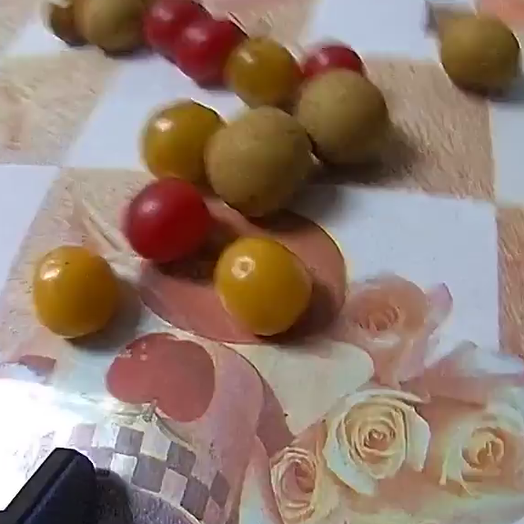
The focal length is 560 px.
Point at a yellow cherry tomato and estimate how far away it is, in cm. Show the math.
Position in the image: (264, 287)
Endpoints: (227, 246), (295, 321)
Span in the image = sqrt((295 - 227)**2 + (321 - 246)**2) = 101 px
Actual span ~ 2.1 cm
Depth = focal length * actual span / span in the image = 560 * 2.1 / 101 = 11.6 cm
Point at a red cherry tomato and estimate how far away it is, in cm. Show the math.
Position in the image: (167, 222)
Endpoints: (127, 240), (204, 202)
Span in the image = sqrt((204 - 127)**2 + (240 - 202)**2) = 86 px
Actual span ~ 2.0 cm
Depth = focal length * actual span / span in the image = 560 * 2.0 / 86 = 13.0 cm
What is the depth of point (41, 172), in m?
0.155
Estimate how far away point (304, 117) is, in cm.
14.1
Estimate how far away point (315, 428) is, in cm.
11.5
